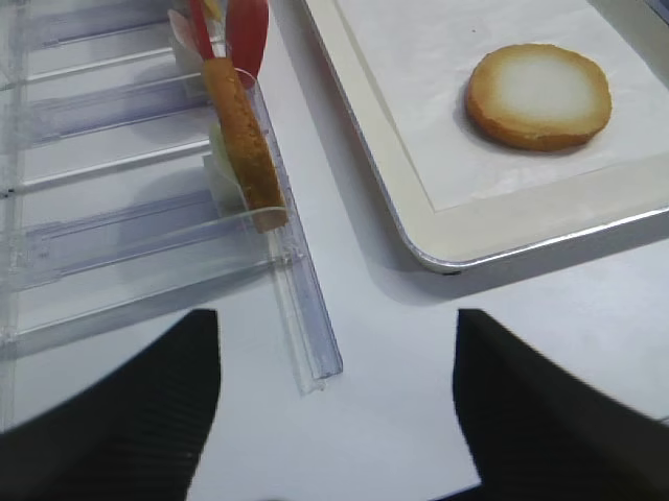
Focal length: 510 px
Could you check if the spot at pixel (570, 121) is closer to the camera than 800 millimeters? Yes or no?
yes
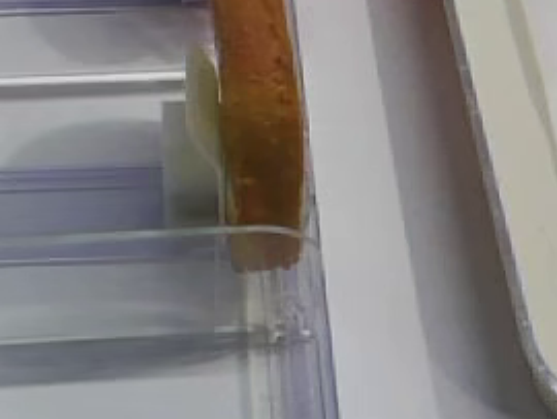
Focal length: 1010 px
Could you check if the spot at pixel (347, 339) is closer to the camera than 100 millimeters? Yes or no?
no
